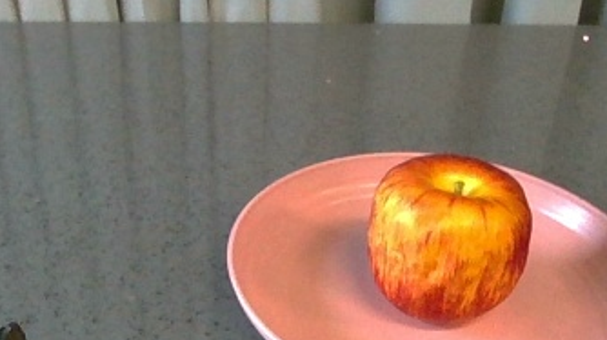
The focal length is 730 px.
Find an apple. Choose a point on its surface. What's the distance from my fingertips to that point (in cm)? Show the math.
Where the fingertips would meet: at (321, 334), depth ≈ 10.2 cm
Apple: at (449, 230), depth ≈ 28.9 cm
Forward = object depth − fingertip depth = 28.9 − 10.2 = 18.7 cm
Right of the fingertips ≈ 6.8 cm
Down from the fingertips ≈ -0.2 cm
Total distance = √(forward² + right² + down²) = √(18.7² + 6.8² + (-0.2)²) = 19.9 cm
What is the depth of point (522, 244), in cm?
29.9
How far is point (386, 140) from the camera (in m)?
0.500
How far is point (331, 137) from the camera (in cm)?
50.5
